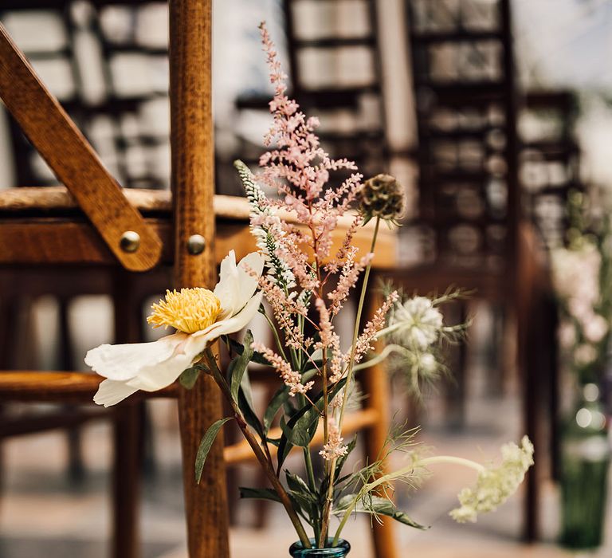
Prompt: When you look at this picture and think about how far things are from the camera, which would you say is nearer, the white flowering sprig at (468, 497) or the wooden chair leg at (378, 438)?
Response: The closer one is the white flowering sprig.

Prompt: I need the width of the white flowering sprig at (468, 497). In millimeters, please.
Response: It measures about 66 millimeters.

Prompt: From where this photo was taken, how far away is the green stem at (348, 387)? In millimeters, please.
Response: Estimated at 812 millimeters.

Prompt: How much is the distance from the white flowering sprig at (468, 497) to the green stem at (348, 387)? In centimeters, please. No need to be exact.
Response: Around 11 centimeters.

